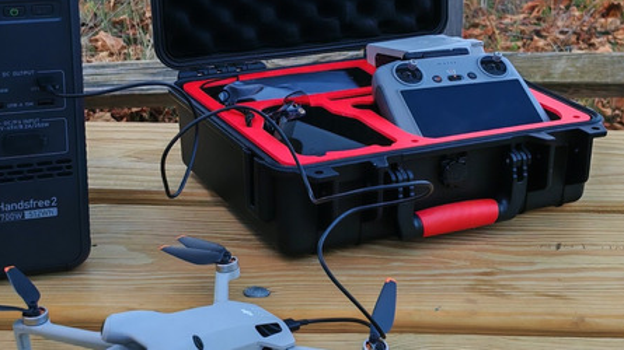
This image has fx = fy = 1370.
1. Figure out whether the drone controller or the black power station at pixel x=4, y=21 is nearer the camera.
the black power station
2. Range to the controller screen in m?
approximately 1.23m
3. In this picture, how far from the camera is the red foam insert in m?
approximately 1.25m
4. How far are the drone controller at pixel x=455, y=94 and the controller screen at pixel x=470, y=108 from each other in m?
approximately 0.02m
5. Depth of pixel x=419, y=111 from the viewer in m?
approximately 1.21m
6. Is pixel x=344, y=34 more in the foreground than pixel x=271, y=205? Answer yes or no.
no
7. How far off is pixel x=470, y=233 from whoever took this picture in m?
approximately 1.16m
